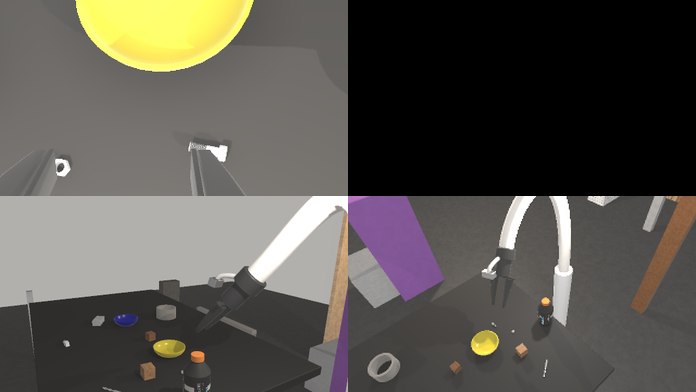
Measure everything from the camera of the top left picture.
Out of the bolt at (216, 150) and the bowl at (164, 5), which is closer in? the bolt
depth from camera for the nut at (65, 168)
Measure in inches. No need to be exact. approximately 10 in
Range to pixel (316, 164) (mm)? approximately 240 mm
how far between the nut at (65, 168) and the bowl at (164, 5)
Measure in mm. approximately 122 mm
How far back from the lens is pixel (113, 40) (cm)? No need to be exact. approximately 26 cm
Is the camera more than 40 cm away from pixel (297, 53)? no
